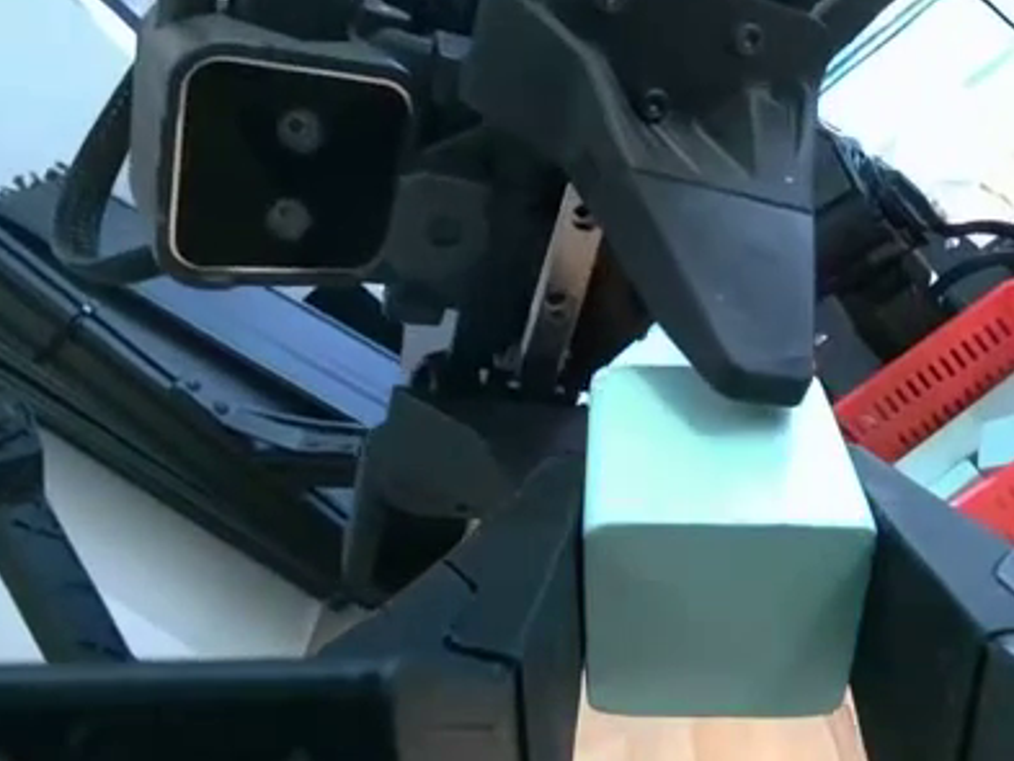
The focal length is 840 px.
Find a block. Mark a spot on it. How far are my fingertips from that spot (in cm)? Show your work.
Where the fingertips would meet: at (706, 490), depth ≈ 10.9 cm
Block: at (728, 524), depth ≈ 7.9 cm
Ahead = object depth - fingertip depth = 7.9 - 10.9 = -3.0 cm
Right of the fingertips ≈ -0.1 cm
Down from the fingertips ≈ -0.2 cm
Straight-line distance = √(ahead² + right² + down²) = √((-3.0)² + (-0.1)² + (-0.2)²) = 3.0 cm
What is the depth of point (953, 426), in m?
0.443
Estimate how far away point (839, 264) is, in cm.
46.1
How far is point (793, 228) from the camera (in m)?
0.108
